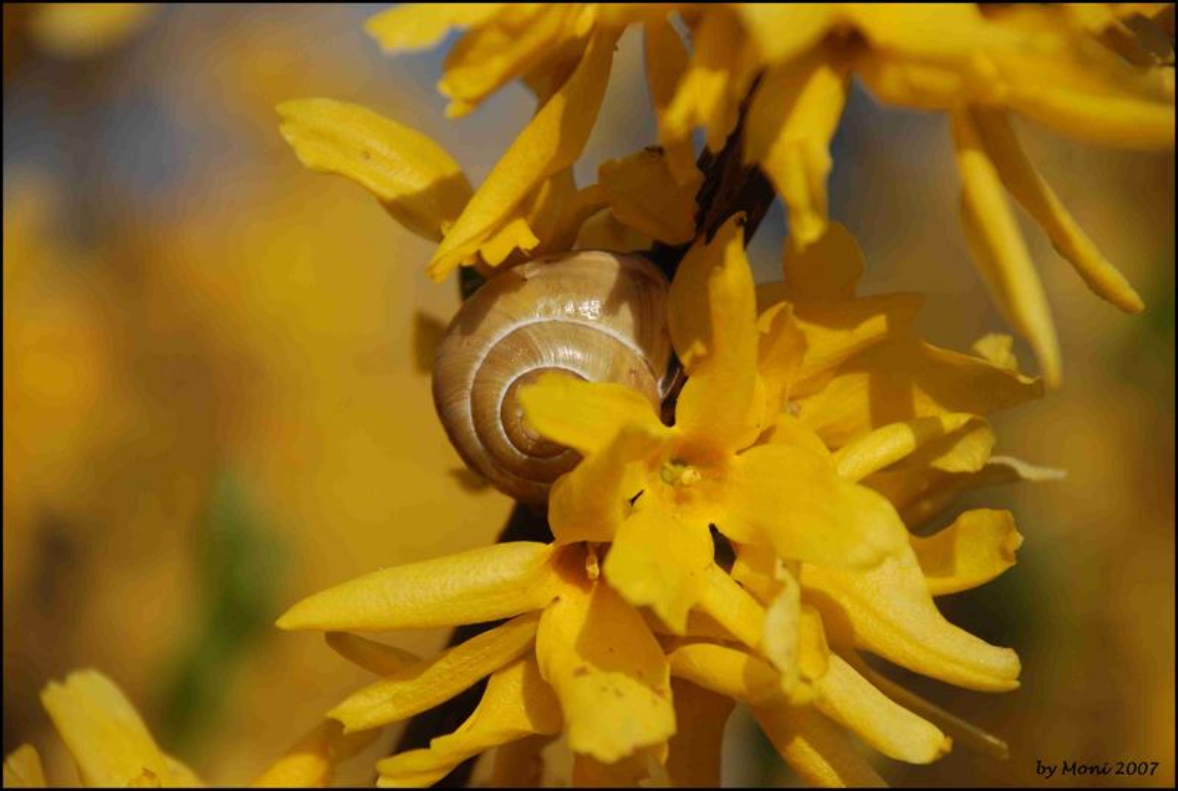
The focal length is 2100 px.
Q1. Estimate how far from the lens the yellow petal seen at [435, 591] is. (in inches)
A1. The yellow petal seen at [435, 591] sits about 5.8 in away.

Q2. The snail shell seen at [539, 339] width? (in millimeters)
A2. Somewhere near 19 mm.

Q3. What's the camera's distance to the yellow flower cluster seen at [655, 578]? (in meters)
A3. Approximately 0.139 m.

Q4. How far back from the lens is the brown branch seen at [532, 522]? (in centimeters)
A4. It's roughly 16.0 cm from the lens.

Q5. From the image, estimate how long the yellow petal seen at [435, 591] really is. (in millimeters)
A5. Looks like 20 mm.

